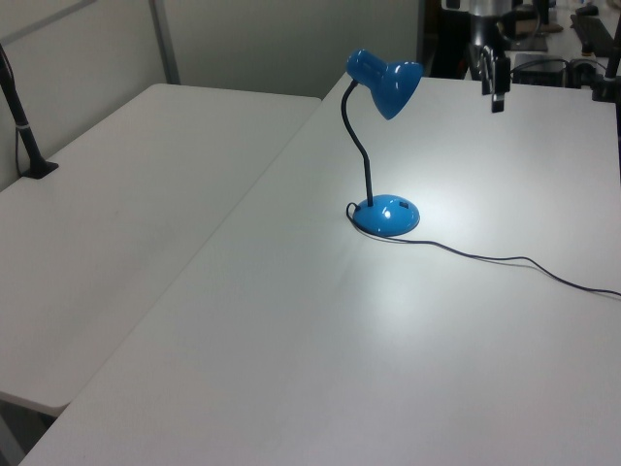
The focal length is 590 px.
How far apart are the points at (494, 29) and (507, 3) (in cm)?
4.6
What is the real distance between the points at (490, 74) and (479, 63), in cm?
6.2
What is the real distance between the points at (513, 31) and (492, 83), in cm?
9.1
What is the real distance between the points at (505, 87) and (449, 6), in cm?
17.2
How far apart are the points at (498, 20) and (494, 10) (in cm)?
3.7
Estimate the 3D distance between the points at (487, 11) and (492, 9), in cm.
0.8
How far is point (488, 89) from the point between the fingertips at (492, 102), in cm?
4.2
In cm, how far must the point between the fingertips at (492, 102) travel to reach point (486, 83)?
4.6
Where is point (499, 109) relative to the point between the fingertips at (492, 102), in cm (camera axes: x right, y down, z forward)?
-0.3, 2.3, -5.0
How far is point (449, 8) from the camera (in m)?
1.033
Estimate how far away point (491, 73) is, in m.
1.050
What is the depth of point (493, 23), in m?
0.989
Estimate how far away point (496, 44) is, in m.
1.007
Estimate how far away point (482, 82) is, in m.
1.127
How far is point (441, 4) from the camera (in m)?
1.041
